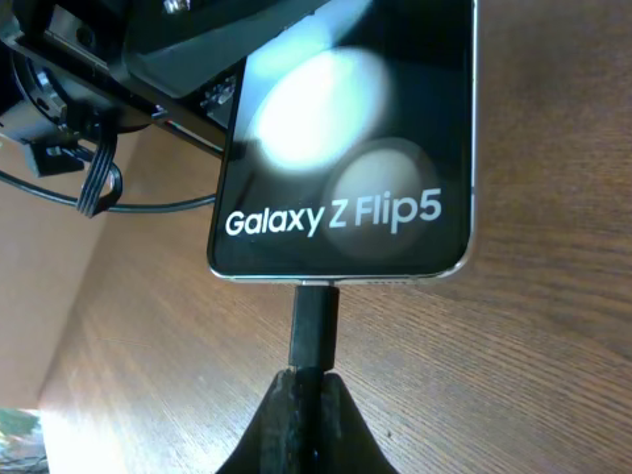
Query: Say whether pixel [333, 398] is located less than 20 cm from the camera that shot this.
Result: Yes.
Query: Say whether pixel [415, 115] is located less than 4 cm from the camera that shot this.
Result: No.
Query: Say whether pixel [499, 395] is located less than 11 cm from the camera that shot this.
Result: No.
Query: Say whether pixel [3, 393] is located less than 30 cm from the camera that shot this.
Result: No.
